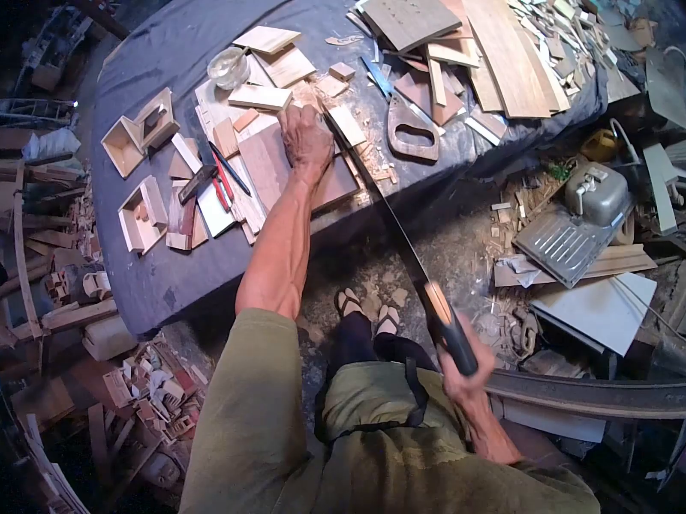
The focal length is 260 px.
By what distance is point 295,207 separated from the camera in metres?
0.331

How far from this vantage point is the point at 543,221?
109.3 centimetres

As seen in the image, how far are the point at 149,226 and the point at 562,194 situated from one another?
1784mm

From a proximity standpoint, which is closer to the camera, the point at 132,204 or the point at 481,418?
the point at 481,418

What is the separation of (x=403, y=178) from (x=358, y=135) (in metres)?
0.117

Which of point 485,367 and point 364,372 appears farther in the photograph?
point 364,372

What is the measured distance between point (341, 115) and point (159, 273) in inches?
20.51

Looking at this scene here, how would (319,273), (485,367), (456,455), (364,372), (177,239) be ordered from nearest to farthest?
1. (456,455)
2. (485,367)
3. (177,239)
4. (364,372)
5. (319,273)

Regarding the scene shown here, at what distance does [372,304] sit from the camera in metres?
1.256

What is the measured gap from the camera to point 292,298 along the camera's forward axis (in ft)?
0.923

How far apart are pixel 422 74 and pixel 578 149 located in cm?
150.8

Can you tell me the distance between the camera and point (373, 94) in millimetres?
466

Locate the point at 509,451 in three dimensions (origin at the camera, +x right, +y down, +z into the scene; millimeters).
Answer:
(251, 305, 262)

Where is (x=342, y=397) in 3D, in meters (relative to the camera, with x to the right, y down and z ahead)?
(-0.005, 0.297, 0.502)

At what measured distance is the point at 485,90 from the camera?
42.6 cm

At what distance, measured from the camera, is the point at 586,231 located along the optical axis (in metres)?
0.876

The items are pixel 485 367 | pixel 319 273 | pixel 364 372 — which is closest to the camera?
pixel 485 367

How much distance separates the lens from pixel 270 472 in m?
0.141

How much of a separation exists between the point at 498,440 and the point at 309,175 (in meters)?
0.496

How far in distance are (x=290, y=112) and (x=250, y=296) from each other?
0.306 metres

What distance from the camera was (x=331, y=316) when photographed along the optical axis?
1.273 m

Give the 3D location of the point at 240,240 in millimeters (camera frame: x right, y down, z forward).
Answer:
(-199, -32, 482)

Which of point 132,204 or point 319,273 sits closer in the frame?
point 132,204
